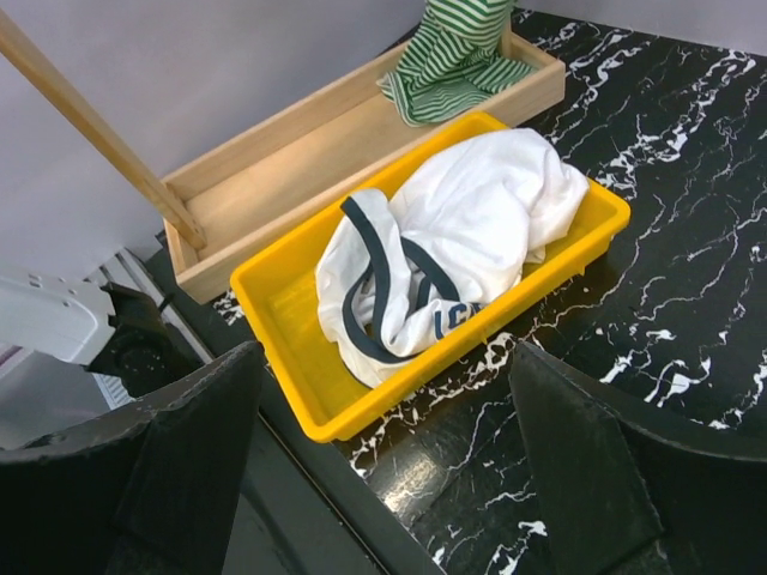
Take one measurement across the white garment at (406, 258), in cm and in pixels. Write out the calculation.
True size ≈ 29.8 cm
Edge pixels: (320, 322), (554, 151)
Apparent size = √((554 − 320)² + (322 − 151)²) = 290 px
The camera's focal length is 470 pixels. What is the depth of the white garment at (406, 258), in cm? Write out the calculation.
Distance = focal length × true size ÷ apparent size = 470 × 29.8 ÷ 290 = 48.3 cm
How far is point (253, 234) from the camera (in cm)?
58.9
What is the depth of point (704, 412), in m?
0.39
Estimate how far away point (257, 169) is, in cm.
74.3
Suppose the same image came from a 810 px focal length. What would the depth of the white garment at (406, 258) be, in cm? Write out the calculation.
Distance = focal length × true size ÷ apparent size = 810 × 29.8 ÷ 290 = 83.2 cm
